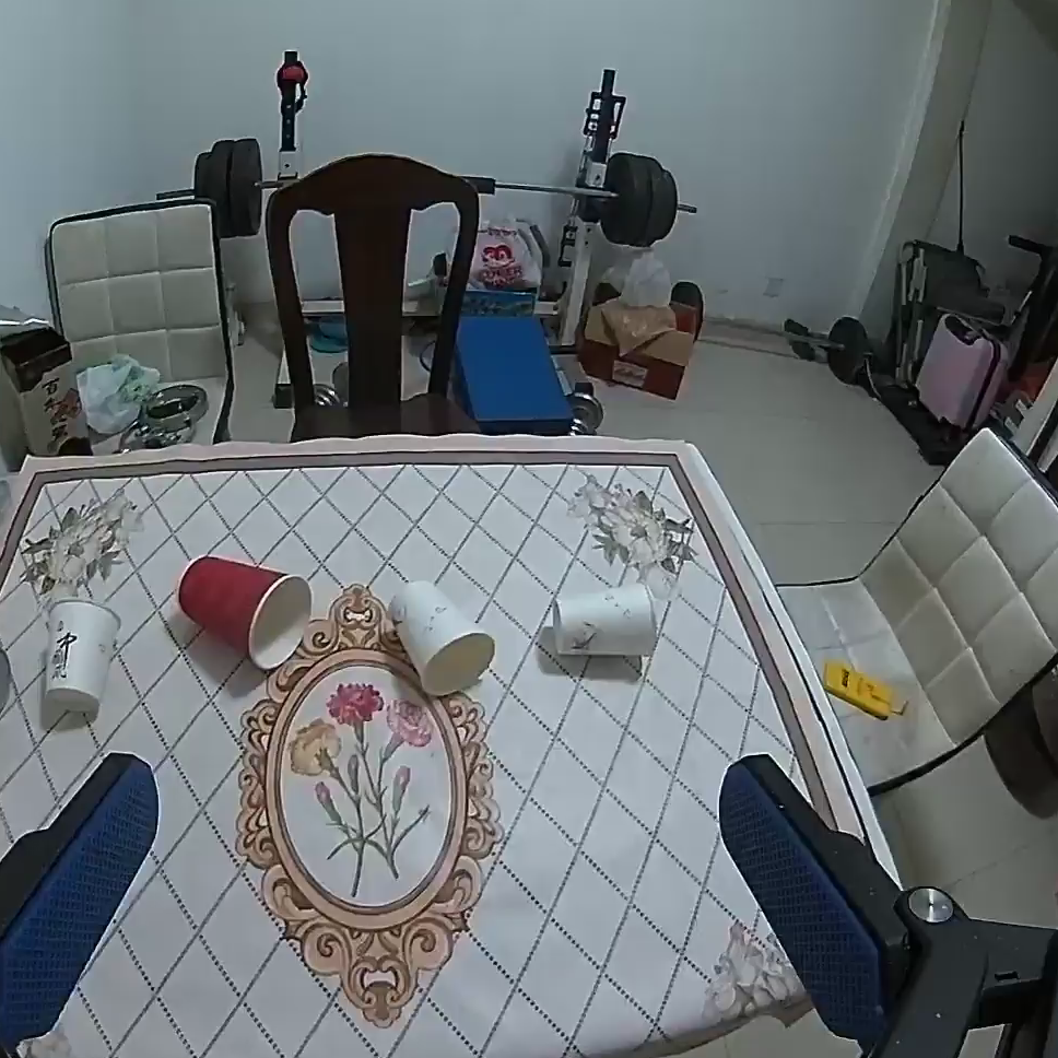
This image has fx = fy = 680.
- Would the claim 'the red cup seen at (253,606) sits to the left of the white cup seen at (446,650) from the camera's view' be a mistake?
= no
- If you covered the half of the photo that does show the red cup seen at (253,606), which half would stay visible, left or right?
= right
